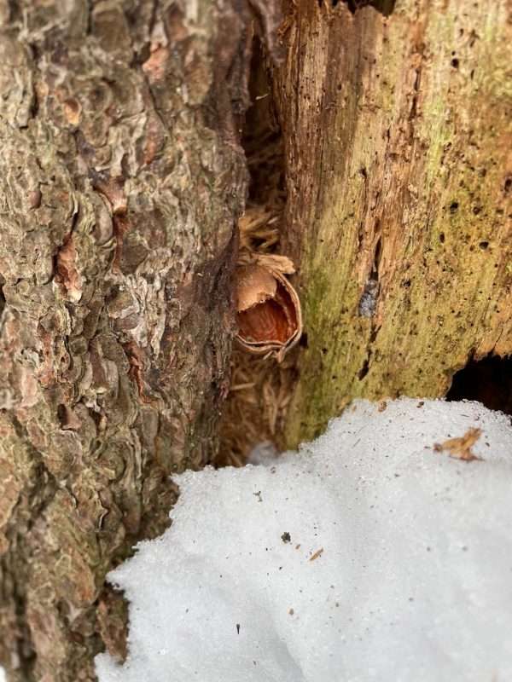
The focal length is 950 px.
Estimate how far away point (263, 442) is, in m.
0.30
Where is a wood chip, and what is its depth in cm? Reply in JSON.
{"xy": [461, 446], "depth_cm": 24.2}
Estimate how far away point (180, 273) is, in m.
0.24
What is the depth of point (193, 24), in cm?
20.8
